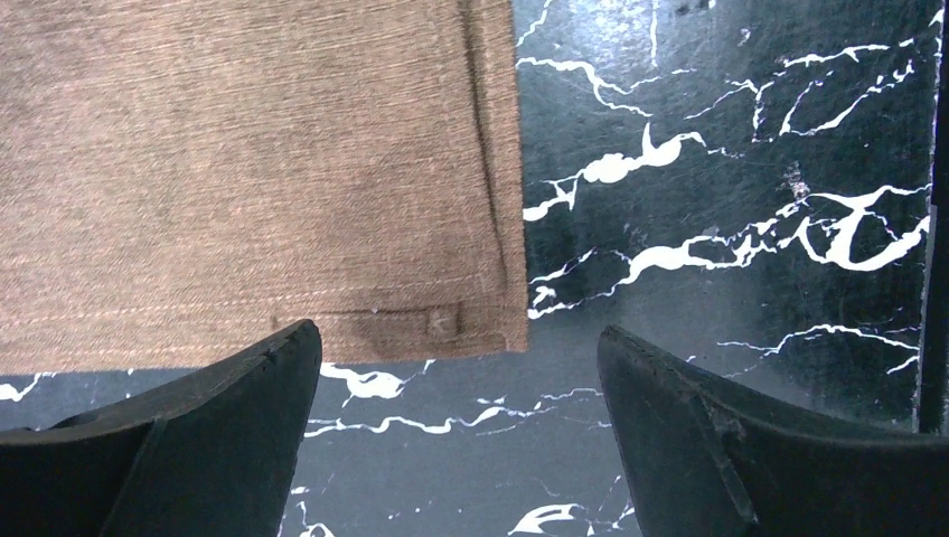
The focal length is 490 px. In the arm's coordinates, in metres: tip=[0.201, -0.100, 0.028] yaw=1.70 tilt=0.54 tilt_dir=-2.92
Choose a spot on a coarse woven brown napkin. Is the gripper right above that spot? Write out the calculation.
Coarse woven brown napkin: pixel (262, 148)
Spot straight below the gripper: (460, 311)
Offset right in the picture ≈ -0.062 m
Offset up in the picture ≈ 0.053 m
Picture right, in the arm's axes = (cos(yaw), sin(yaw)) = (cos(1.70), sin(1.70)) = (-0.129, 0.992)
Picture up, in the arm's axes = (-sin(yaw), cos(yaw)) = (-0.992, -0.129)
Move = offset right · picture right + offset up · picture up = -0.062 · (-0.129, 0.992) + 0.053 · (-0.992, -0.129) = (-0.045, -0.068) m
Target = tip + move = (0.201, -0.100) + (-0.045, -0.068) = (0.156, -0.168) m
Length of the move = √((-0.045)² + (-0.068)²) = 0.082 m
Lined up (within 0.02 m)? 0.082 ≥ 0.02, so no
